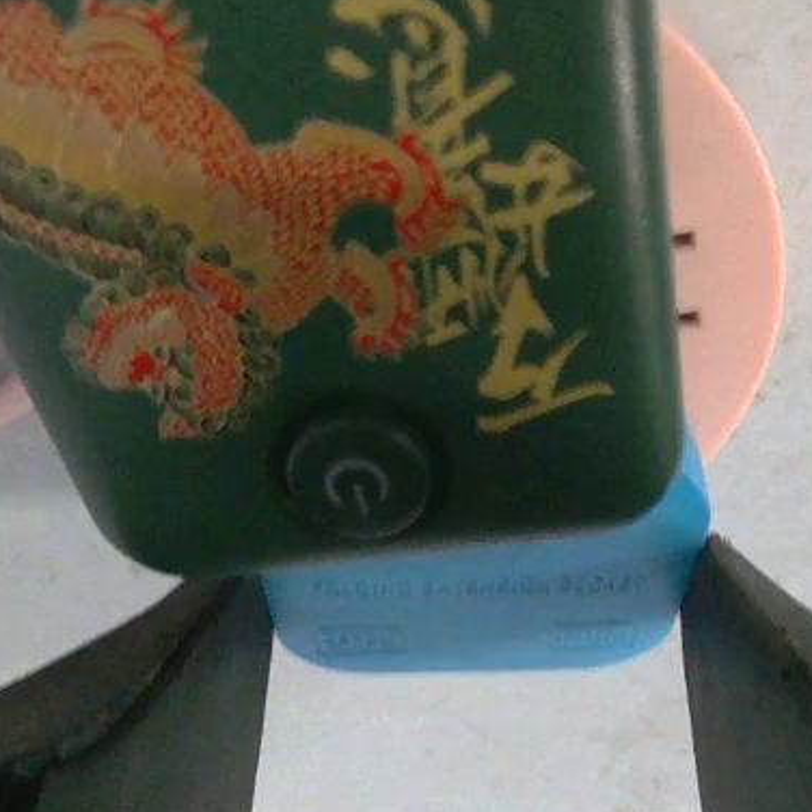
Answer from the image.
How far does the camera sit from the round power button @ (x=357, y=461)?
about 81 mm
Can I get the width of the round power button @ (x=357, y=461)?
about 13 mm
